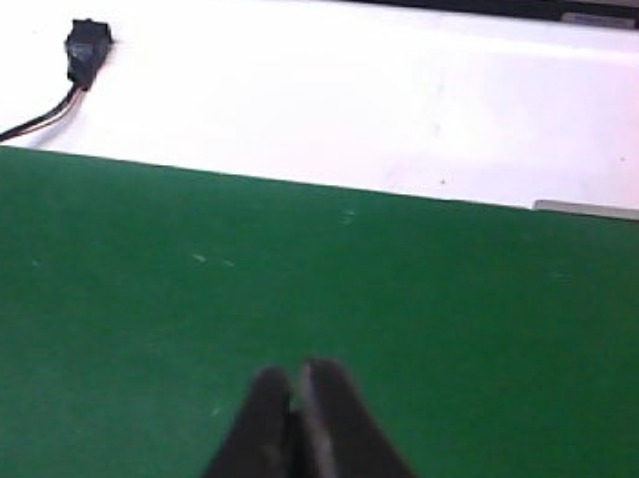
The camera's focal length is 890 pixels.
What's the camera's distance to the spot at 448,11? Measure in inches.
The spot at 448,11 is at a depth of 20 inches.

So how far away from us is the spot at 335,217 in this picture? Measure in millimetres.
From the viewpoint of this photo, the spot at 335,217 is 347 millimetres away.

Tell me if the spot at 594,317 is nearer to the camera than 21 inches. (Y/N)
Y.

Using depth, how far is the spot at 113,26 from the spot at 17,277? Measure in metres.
The distance of the spot at 113,26 from the spot at 17,277 is about 0.21 metres.

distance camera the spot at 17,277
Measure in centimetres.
Relative to the camera, the spot at 17,277 sits at a depth of 33 centimetres.

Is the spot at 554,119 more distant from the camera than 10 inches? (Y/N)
Y.

